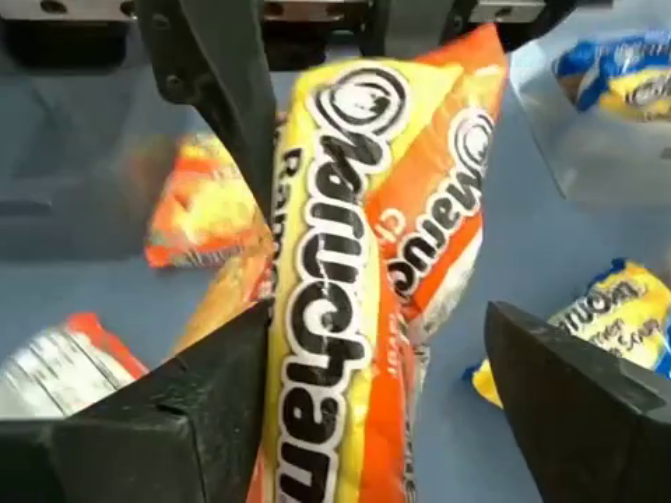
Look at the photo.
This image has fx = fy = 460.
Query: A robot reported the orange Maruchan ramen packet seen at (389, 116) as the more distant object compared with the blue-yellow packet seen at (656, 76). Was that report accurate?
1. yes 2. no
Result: 2
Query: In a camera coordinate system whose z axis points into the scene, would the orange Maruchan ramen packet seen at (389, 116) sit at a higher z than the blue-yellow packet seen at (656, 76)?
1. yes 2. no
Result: 2
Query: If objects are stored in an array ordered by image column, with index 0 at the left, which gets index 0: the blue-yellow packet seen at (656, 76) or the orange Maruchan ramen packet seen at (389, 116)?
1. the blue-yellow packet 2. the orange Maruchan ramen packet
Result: 2
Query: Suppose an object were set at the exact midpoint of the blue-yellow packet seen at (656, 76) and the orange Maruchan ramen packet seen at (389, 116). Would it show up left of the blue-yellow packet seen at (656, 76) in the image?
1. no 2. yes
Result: 2
